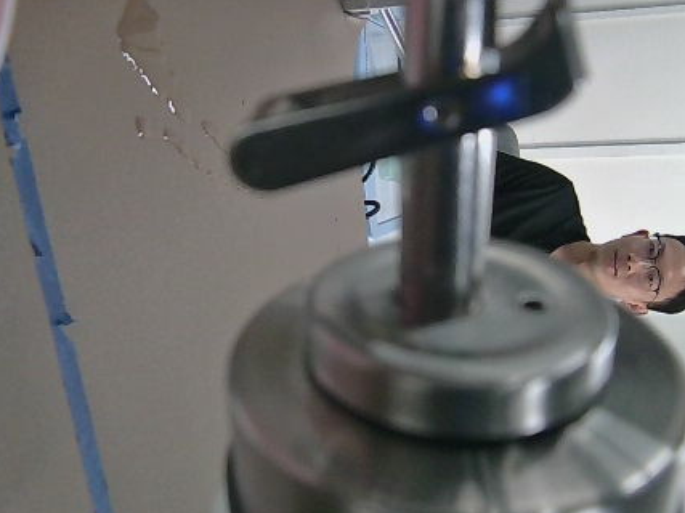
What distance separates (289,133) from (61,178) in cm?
18.6

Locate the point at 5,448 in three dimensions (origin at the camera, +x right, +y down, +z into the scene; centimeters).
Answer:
(-11.7, 6.7, 26.1)

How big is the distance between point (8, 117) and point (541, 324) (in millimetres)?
207

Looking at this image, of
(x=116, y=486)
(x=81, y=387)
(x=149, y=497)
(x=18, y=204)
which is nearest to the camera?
(x=18, y=204)

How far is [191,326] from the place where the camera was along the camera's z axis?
38.2 centimetres

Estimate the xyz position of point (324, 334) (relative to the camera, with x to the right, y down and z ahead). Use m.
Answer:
(-0.003, 0.014, 0.137)

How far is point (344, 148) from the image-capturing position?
0.427 feet

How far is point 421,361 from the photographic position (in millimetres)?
125

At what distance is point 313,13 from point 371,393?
1.512 ft

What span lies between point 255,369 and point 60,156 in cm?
17.8

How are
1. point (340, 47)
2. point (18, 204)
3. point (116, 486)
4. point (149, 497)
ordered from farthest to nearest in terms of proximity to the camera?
point (340, 47), point (149, 497), point (116, 486), point (18, 204)

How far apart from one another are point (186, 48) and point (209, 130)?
4.5cm

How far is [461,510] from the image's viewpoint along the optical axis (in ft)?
0.38

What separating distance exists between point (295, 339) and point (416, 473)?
0.04 metres

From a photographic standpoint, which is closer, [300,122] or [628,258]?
[300,122]

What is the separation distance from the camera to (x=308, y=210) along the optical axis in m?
0.54

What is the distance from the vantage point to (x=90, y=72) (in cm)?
30.3

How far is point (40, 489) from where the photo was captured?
27.8 centimetres

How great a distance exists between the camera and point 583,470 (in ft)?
0.40

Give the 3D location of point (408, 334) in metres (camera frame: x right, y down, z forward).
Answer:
(0.012, 0.014, 0.132)

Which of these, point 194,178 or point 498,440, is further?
point 194,178

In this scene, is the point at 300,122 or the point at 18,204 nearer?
the point at 300,122

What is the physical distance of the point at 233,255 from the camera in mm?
426
